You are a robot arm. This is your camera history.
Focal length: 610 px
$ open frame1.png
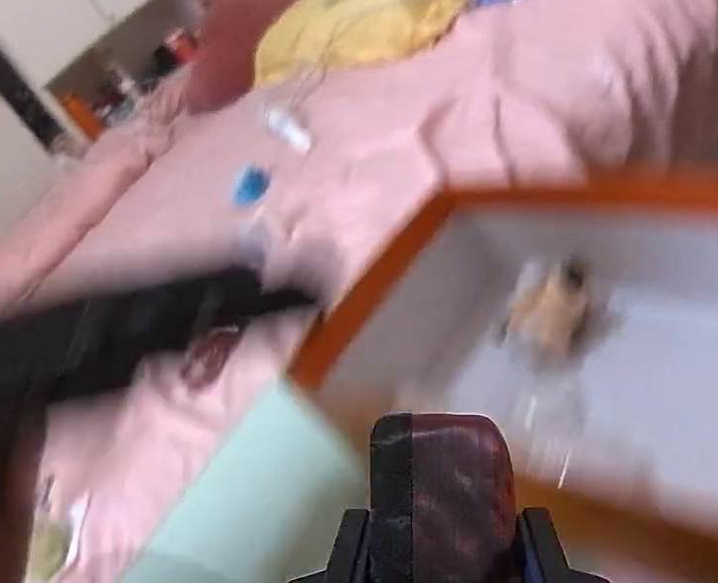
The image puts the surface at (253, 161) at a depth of 911 mm.
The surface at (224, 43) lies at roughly 1338 mm from the camera.
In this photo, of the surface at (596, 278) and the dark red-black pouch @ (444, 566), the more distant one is the surface at (596, 278).
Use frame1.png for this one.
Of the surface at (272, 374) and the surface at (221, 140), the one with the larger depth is the surface at (221, 140).
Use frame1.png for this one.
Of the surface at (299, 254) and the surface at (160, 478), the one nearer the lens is the surface at (160, 478).
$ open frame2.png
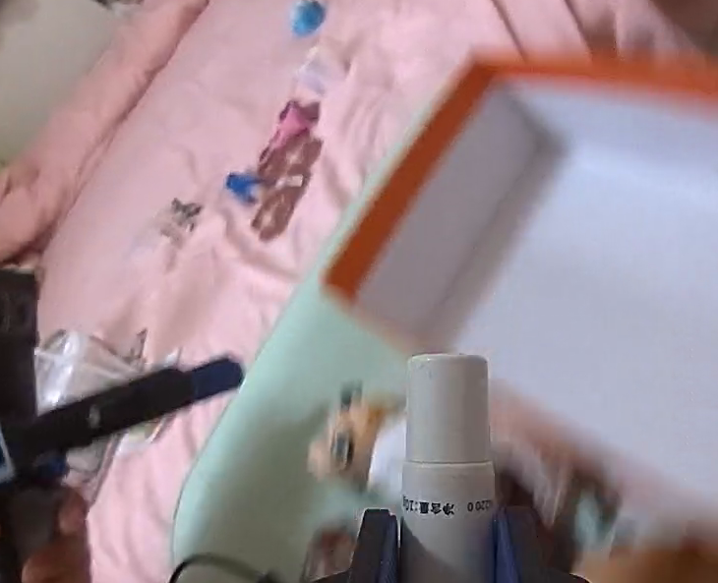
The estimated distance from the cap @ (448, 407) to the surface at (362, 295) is 145 mm.
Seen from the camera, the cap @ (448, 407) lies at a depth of 116 mm.
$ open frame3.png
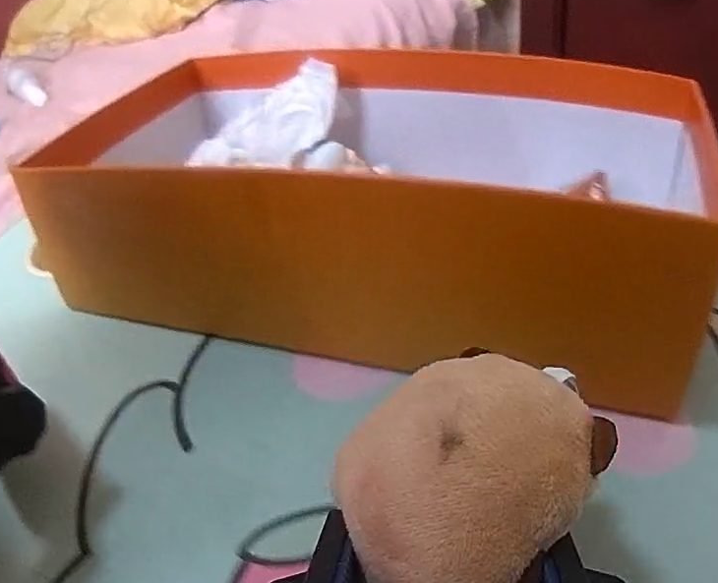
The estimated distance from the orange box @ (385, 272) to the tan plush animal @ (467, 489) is 81 mm.
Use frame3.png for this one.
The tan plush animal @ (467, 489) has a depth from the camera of 93 mm.
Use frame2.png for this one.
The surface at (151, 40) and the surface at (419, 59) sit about 1044 mm from each other.
